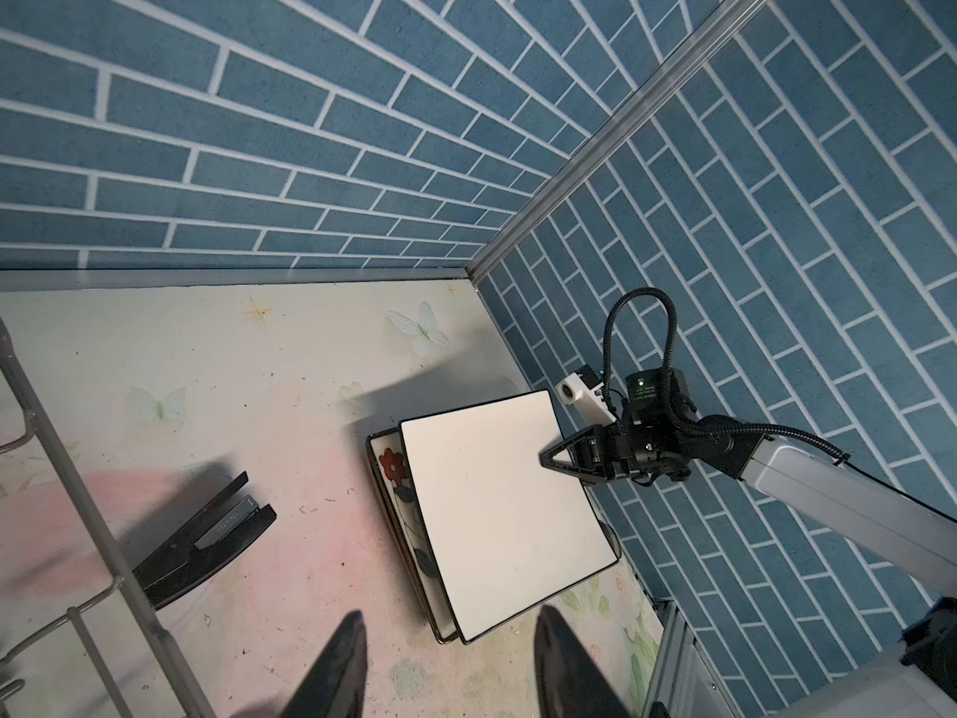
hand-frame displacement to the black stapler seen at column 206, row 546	7.2 in to the left, 5.9 in down, 6.2 in forward
